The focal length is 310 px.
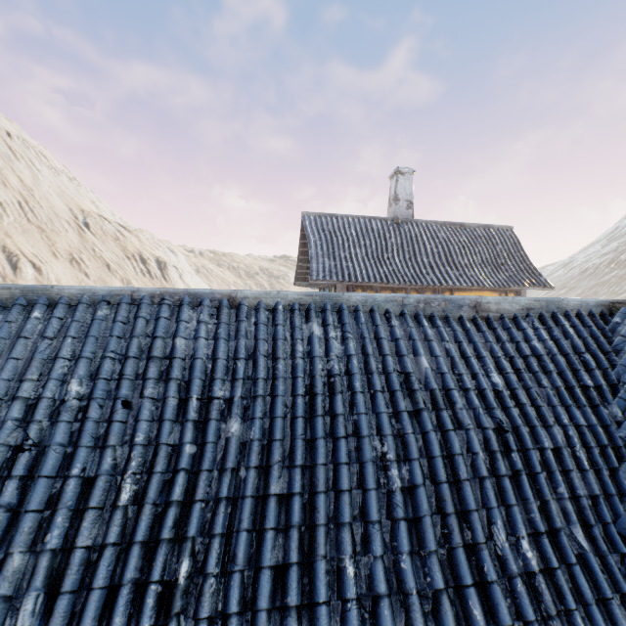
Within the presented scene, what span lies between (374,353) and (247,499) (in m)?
1.75

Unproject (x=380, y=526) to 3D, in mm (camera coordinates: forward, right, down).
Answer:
(2424, 526, 1655)

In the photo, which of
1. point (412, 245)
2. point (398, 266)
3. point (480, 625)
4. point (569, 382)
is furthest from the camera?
point (412, 245)

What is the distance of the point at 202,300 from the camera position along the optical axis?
10.7ft

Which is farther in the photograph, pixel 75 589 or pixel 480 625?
pixel 480 625

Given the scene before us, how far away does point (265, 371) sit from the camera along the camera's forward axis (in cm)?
297

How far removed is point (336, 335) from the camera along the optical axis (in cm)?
333

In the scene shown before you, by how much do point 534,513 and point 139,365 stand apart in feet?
11.9

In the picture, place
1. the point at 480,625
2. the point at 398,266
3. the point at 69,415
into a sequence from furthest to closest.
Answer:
the point at 398,266 > the point at 69,415 > the point at 480,625

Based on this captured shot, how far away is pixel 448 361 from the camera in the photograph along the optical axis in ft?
11.0

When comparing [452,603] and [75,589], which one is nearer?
[75,589]

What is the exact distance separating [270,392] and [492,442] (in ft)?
6.82

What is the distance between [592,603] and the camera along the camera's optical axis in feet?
7.54

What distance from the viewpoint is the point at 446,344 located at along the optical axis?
3.46 m

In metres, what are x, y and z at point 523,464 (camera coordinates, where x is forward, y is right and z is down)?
(2.85, 1.92, 1.38)

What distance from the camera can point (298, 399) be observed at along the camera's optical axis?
2848 millimetres

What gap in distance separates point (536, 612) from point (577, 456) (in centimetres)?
140

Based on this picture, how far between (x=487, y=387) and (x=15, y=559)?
155 inches

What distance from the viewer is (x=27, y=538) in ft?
6.68

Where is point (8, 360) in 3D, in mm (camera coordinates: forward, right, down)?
(2643, -2572, 401)

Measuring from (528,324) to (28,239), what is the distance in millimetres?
65496

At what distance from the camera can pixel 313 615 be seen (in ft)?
6.75
